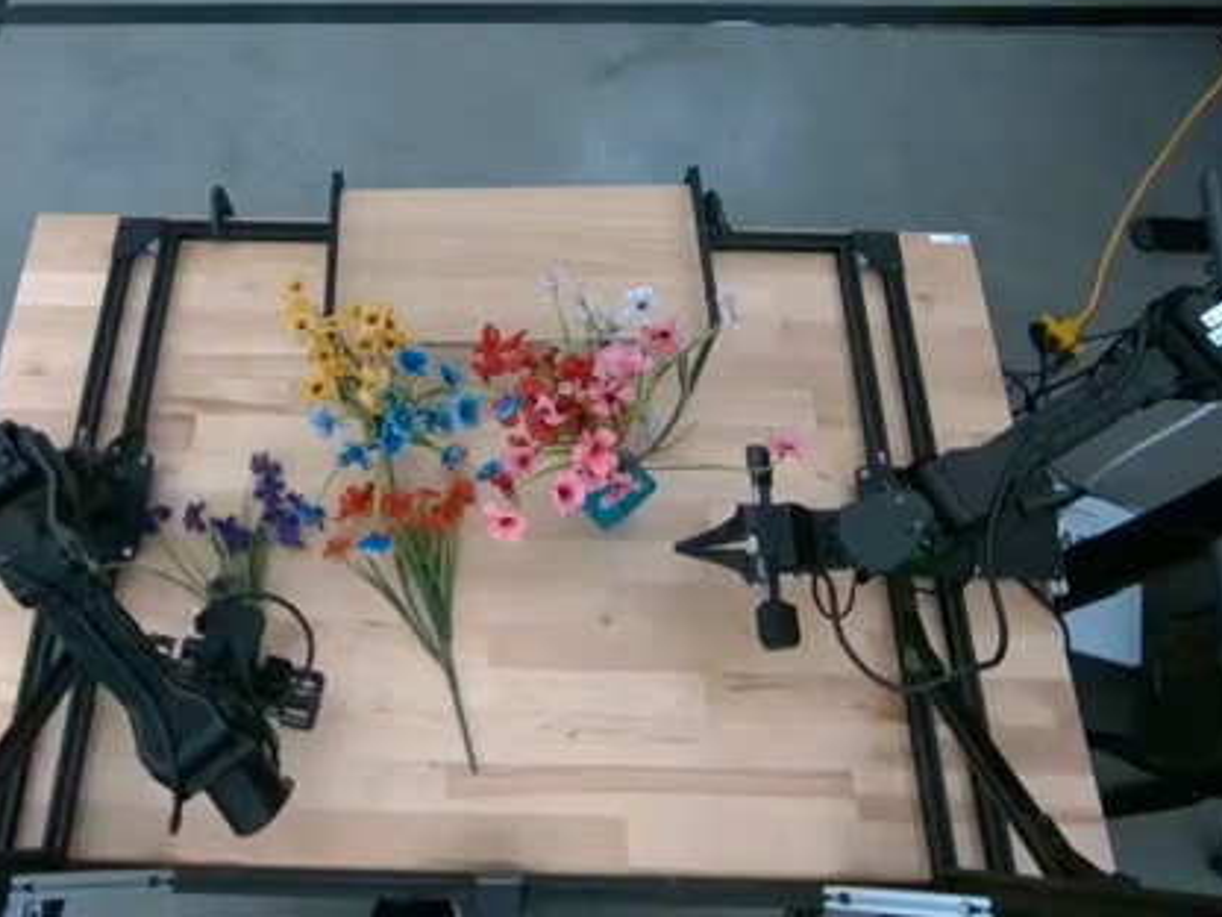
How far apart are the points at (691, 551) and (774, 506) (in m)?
0.112
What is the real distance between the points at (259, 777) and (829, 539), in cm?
53.9
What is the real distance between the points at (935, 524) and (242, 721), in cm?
60.2
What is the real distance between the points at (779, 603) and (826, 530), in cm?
7.9
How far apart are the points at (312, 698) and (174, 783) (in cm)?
19.0
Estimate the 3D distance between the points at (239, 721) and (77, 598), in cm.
17.0
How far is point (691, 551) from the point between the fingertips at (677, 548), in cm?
1.7
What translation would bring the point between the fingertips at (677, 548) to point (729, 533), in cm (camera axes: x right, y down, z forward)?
4.4, -1.9, -2.8
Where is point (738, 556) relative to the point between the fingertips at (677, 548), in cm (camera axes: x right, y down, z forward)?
4.9, 0.1, -4.3
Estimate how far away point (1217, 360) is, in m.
0.764
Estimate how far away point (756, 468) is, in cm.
88.0
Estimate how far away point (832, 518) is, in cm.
85.0
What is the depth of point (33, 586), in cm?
64.1
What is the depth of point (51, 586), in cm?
64.6
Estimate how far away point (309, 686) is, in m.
0.894
